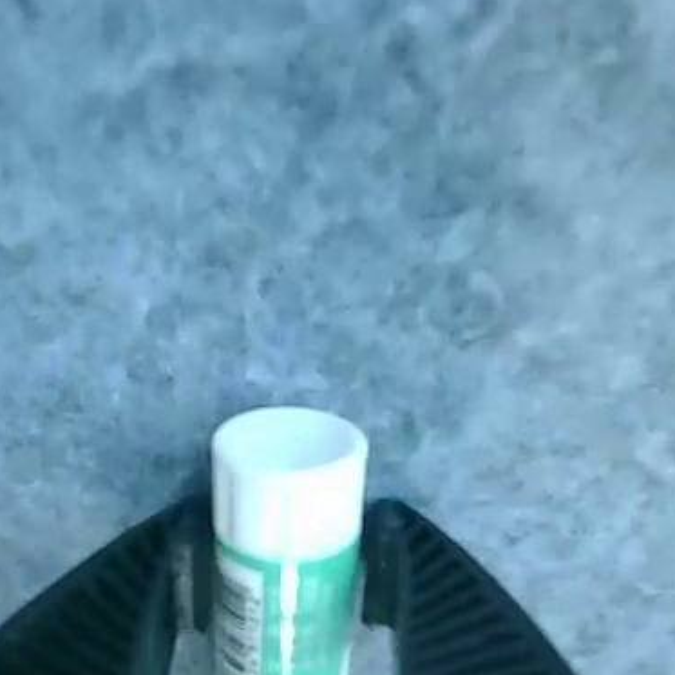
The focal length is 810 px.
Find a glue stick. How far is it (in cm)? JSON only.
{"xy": [285, 462], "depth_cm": 10.0}
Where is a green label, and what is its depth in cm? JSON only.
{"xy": [281, 625], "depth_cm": 10.8}
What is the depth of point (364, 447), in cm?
10.4
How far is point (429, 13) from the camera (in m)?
0.094
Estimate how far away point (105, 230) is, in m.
0.105
